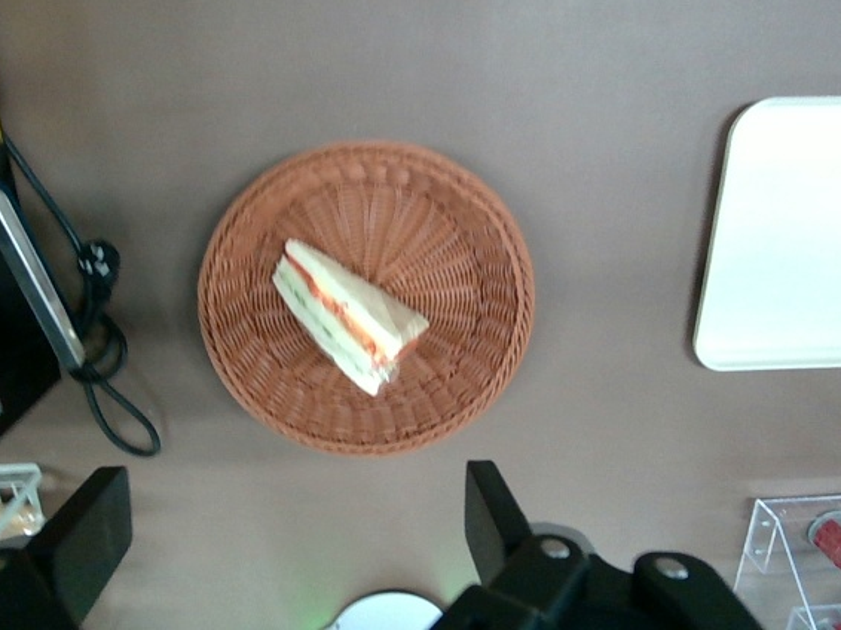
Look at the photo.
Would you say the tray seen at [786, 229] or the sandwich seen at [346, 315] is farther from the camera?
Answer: the tray
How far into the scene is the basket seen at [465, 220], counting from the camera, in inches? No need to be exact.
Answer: 20 in
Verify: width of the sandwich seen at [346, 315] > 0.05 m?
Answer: yes
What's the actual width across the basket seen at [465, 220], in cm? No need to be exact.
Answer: 29 cm
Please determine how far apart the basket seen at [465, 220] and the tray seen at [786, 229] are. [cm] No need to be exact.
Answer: 31 cm
